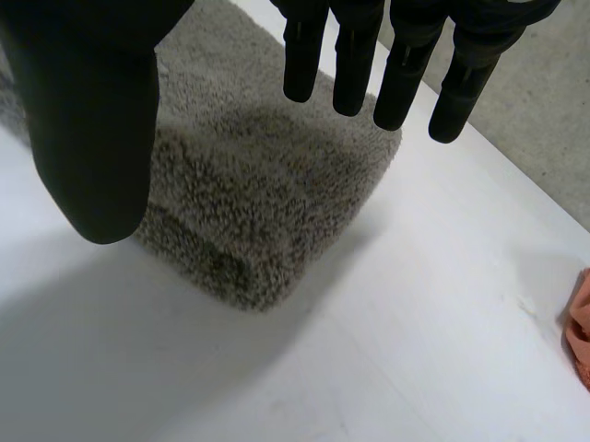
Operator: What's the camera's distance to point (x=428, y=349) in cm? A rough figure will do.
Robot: 18 cm
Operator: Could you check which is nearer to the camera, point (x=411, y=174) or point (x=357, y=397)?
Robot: point (x=357, y=397)
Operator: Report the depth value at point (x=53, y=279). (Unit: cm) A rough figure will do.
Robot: 11 cm
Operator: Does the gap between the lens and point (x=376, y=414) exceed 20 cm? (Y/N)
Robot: N
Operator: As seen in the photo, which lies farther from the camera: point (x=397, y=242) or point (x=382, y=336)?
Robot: point (x=397, y=242)
